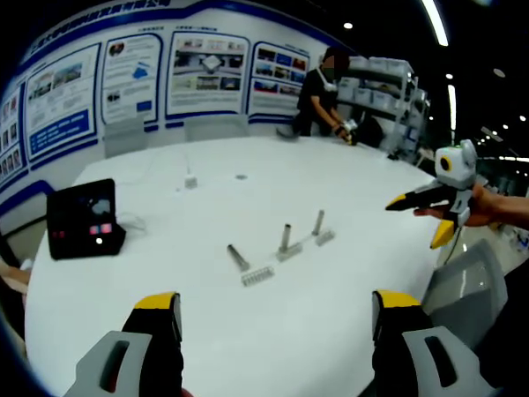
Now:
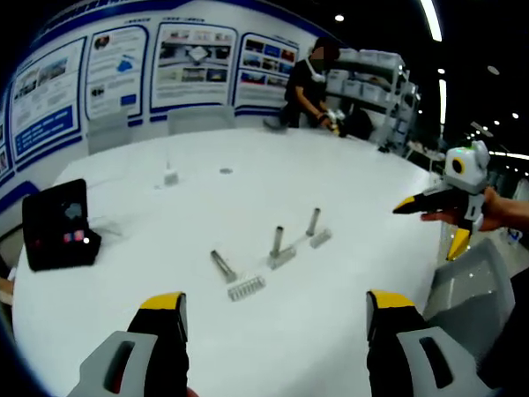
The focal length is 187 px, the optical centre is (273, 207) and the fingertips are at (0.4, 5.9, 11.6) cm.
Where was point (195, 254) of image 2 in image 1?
[212, 248]
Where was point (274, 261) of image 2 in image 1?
[282, 255]
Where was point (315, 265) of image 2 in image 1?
[320, 261]
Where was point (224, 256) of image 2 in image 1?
[238, 249]
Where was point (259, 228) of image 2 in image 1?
[269, 226]
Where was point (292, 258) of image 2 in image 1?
[298, 253]
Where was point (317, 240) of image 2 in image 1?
[322, 239]
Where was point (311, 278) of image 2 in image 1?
[315, 271]
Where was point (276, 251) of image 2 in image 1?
[284, 247]
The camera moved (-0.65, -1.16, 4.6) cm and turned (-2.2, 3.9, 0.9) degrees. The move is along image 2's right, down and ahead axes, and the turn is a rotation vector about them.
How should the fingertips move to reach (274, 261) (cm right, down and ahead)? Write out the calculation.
Same point in image 1: (282, 255)
Lens distortion: small
Corrected for the turn = (282, 255) rotated by (2.2, -3.9, -0.9) degrees = (270, 247)
Disparity in y = 247 - 261 = -14 px
Pixels from centre = 247 - 207 = 40 px
Depth = (focal length × move down - pixels from centre × move ahead) / disparity = (187 × (-1.16) - 40 × 4.6) / (-14) = (-216.92 - 184) / (-14) = -400.92 / (-14) = 28.6 cm
Right of the camera ≈ 0.1 cm
Down from the camera ≈ 8.5 cm
Offset = (right, down, depth) - fingertips = (0.1, 8.5, 28.6) - (0.4, 5.9, 11.6) = (-0.3, 2.6, 17.0) cm
Between the fingers? no
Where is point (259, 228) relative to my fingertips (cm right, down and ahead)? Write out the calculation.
Same point in image 1: (269, 226)
Lens distortion: small
Corrected for the turn = (269, 226) rotated by (2.2, -3.9, -0.9) degrees = (257, 219)
Disparity in y = 219 - 228 = -9 px, too small to triangulate
Depth by eye ≈ 35.0 cm
Right of the camera = (x - centre x) × depth / focal length = (259 - 273) × 35.0 / 187 = -2.6 cm
Down from the camera = (y - centre y) × depth / focal length = (228 - 207) × 35.0 / 187 = 3.9 cm
Offset = (right, down, depth) - fingertips = (-2.6, 3.9, 35.0) - (0.4, 5.9, 11.6) = (-3.0, -2.0, 23.4) cm
Between the fingers? no
